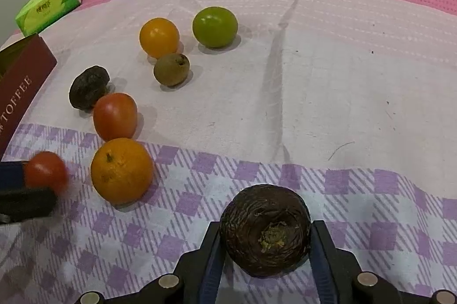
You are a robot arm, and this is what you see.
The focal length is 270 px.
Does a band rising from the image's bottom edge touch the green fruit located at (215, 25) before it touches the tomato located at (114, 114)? no
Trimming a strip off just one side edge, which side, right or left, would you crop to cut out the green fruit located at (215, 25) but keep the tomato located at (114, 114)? right
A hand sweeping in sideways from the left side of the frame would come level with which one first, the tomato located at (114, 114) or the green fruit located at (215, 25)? the tomato
